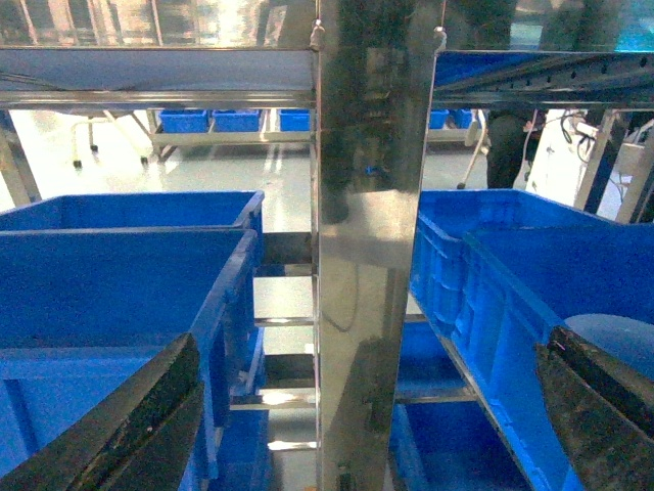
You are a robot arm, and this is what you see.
(1) Along the viewing direction, how far away is the shiny steel post at [375, 46] in centimetres?
Solution: 12.6 centimetres
(2) teleop check: sideways distance from claw to the shiny steel post at [375, 46] in centimetres?
Solution: 0.4 centimetres right
(3) in the cam frame, jaws up or down toward the shiny steel post at [375, 46]
Solution: Up
